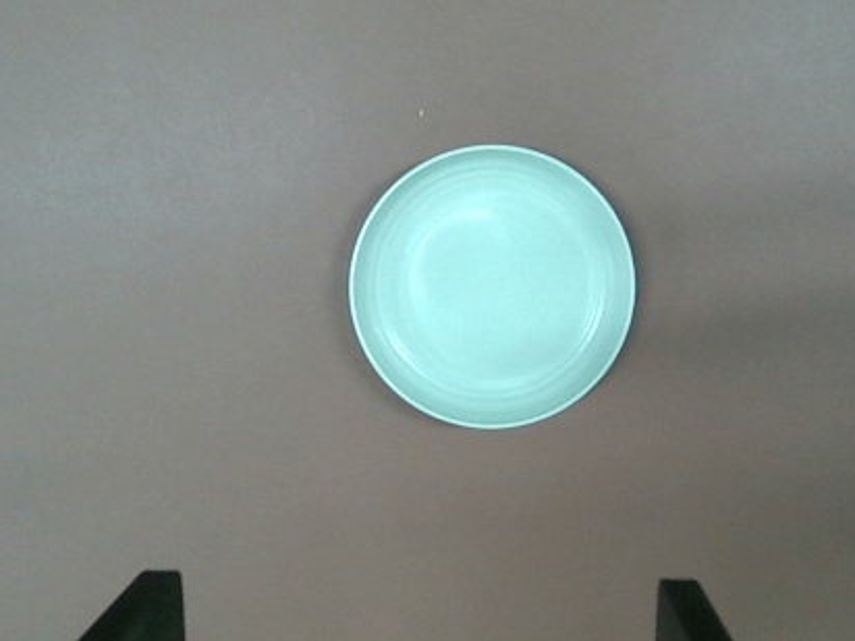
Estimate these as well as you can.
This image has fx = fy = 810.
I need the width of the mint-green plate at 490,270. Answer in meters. I'd say 0.187 m.
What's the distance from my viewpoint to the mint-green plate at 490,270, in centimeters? Somewhere near 54.2 cm.
